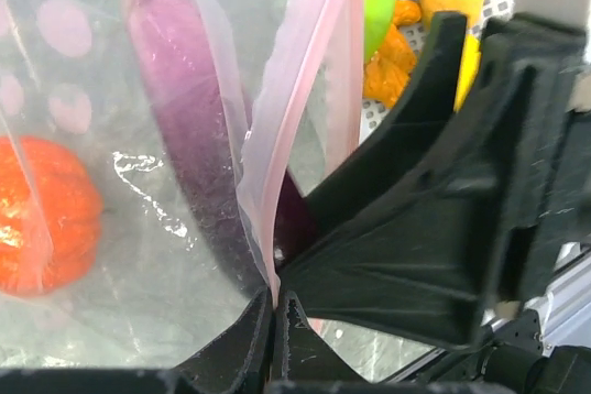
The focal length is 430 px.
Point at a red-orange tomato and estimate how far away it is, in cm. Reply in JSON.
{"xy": [25, 239], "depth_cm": 27.5}
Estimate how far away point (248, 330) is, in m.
0.10
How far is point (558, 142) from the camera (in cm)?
11.9
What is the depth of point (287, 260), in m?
0.16
